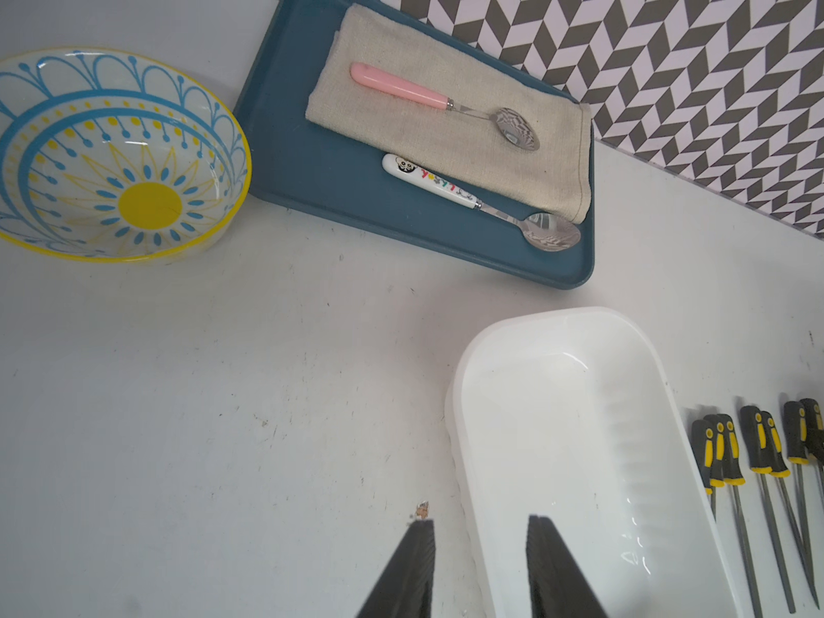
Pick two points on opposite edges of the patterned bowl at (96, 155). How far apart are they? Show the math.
Actual span: about 12.3 cm
Opposite edges: (89, 261), (99, 51)
Apparent span = sqrt((99 - 89)^2 + (261 - 51)^2) = 210 px
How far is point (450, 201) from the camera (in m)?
0.325
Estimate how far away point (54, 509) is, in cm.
18.7
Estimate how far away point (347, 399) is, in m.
0.249
